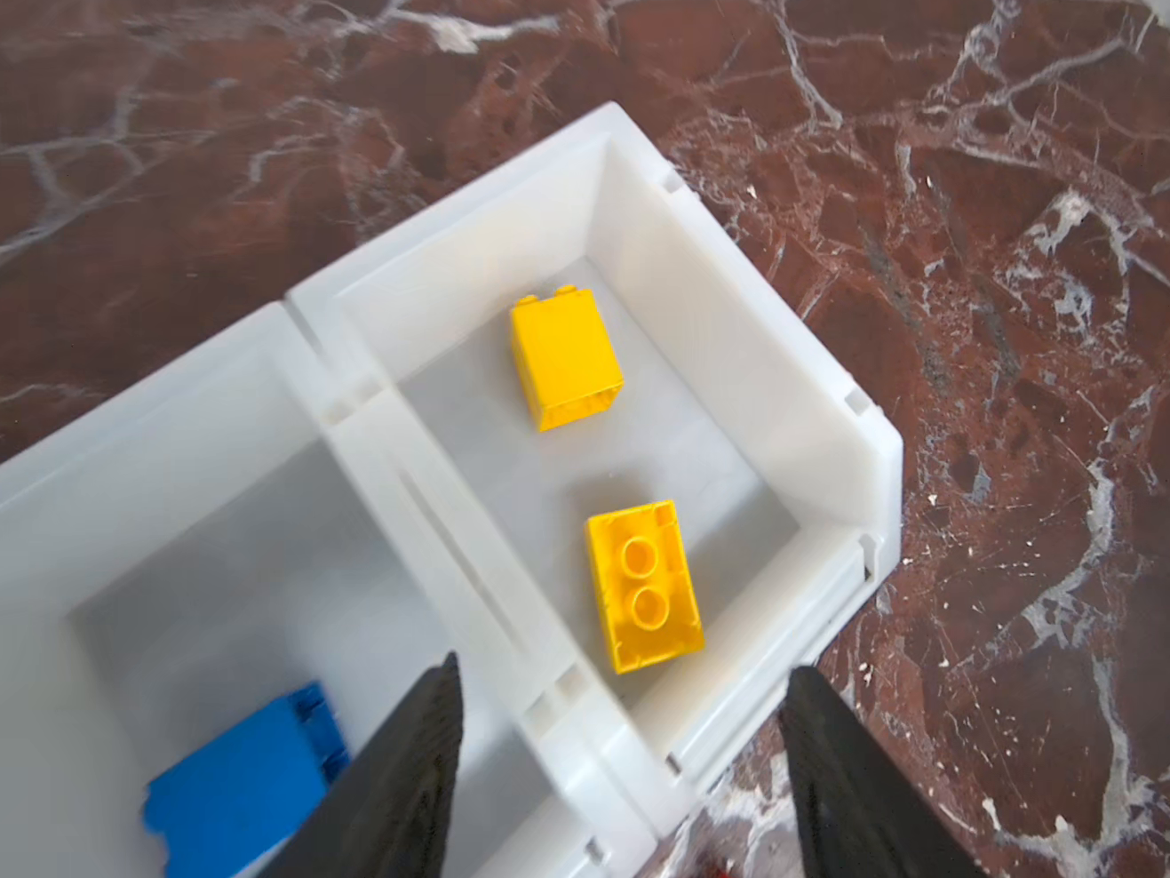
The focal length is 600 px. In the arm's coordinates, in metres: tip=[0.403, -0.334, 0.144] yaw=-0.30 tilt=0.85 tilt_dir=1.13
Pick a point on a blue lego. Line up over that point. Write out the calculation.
Blue lego: pixel (235, 798)
Going straight down, the gripper lands at: (582, 671)
Gap right in the picture ~ -0.090 m
Gap up in the picture ~ -0.031 m
Picture right, in the arm's axes = (cos(yaw), sin(yaw)) = (cos(-0.30), sin(-0.30)) = (0.955, -0.296)
Picture up, in the arm's axes = (-sin(yaw), cos(yaw)) = (0.296, 0.955)
Move = gap right * picture right + gap up * picture up = -0.090 * (0.955, -0.296) + (-0.031) * (0.296, 0.955) = (-0.095, -0.003) m
Target = tip + move = (0.403, -0.334) + (-0.095, -0.003) = (0.308, -0.337) m
Distance to move = sqrt((-0.095)**2 + (-0.003)**2) = 0.095 m
Lined up already (within 0.02 m)? 0.095 >= 0.02, so no
